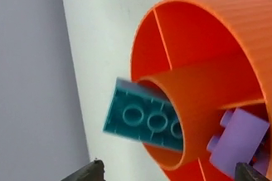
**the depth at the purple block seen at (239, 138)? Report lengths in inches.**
About 6.3 inches.

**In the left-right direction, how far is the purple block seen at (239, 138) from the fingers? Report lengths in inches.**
1.4 inches to the right.

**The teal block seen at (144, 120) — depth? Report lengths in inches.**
About 8.2 inches.

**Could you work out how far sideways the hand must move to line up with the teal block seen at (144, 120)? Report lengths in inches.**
0.7 inches to the left.

